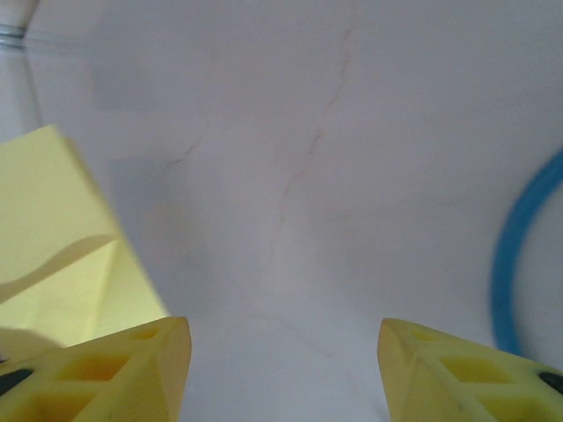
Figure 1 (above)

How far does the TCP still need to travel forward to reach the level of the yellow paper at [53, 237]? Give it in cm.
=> Around 13.8cm forward.
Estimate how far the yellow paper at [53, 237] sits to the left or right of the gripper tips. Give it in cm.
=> About 16.3cm left.
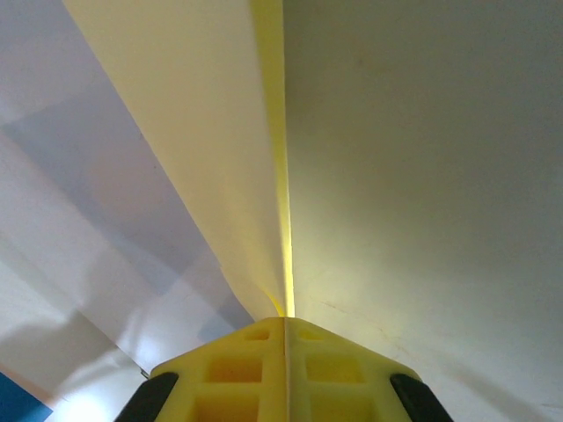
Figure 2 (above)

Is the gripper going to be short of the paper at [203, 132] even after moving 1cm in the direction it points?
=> Yes
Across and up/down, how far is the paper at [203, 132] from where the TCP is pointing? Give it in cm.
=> Translate 2.2cm left and 4.9cm up.
